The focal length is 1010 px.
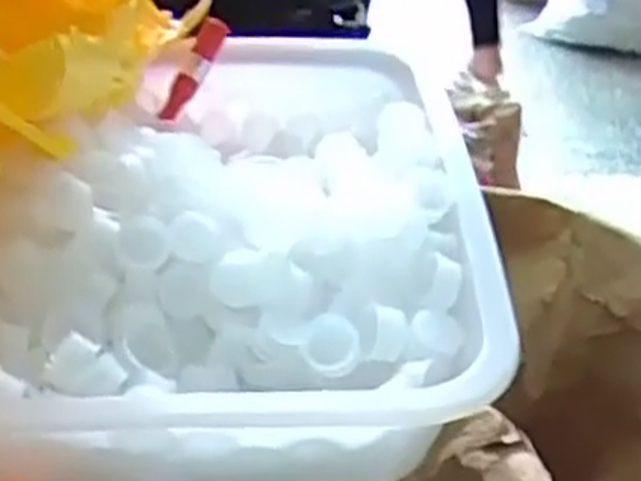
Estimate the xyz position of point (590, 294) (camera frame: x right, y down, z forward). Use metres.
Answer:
(0.217, 0.043, 0.813)

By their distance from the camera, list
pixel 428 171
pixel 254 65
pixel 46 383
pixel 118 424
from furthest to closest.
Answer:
pixel 254 65, pixel 428 171, pixel 46 383, pixel 118 424

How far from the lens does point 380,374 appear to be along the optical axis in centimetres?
50.1

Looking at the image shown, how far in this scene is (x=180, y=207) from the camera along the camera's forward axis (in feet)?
1.789

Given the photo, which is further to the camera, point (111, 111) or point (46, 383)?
point (111, 111)

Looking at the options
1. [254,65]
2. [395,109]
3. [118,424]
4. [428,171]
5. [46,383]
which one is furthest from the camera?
[254,65]

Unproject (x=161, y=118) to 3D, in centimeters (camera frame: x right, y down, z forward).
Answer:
(-10.7, -8.2, 68.7)

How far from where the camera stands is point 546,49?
241.9cm

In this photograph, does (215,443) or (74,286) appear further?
(74,286)

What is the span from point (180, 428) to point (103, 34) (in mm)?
249

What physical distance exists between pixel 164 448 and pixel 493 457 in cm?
29.9

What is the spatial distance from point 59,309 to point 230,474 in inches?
4.84

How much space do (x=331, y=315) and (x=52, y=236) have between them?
14.9 cm

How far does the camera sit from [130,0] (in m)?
0.635

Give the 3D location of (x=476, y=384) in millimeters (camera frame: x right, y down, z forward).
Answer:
(67, 62, 431)

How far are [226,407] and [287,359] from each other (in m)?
0.086

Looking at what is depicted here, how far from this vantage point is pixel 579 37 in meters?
2.497

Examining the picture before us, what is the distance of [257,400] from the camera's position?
0.424m

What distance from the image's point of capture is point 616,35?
8.121 feet

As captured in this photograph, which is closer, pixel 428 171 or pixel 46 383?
pixel 46 383

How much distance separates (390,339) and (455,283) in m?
0.045

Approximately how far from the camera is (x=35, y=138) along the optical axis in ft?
1.736

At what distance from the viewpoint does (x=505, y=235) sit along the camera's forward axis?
0.855 m
